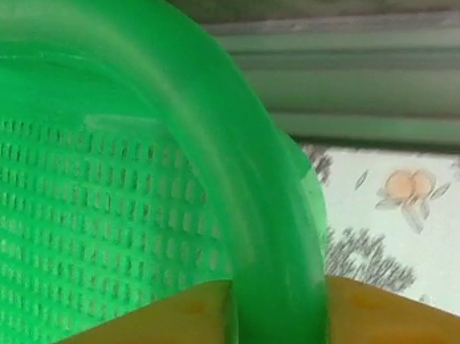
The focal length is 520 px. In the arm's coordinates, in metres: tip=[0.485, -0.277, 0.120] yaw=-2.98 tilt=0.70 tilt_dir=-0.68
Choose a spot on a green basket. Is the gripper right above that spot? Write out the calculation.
Green basket: at (62, 159)
Where the gripper would land: (412, 221)
Gap right in the picture ≈ -0.121 m
Gap up in the picture ≈ 0.023 m
Picture right, in the arm's axes = (cos(yaw), sin(yaw)) = (cos(-2.98), sin(-2.98)) = (-0.987, -0.161)
Picture up, in the arm's axes = (-sin(yaw), cos(yaw)) = (0.161, -0.987)
Move = gap right * picture right + gap up * picture up = -0.121 * (-0.987, -0.161) + 0.023 * (0.161, -0.987) = (0.123, -0.003) m
New position = tip + move = (0.485, -0.277) + (0.123, -0.003) = (0.608, -0.280) m
Length of the move = sqrt(0.123^2 + (-0.003)^2) = 0.123 m
Lined up (within 0.02 m)? 0.123 >= 0.02, so no
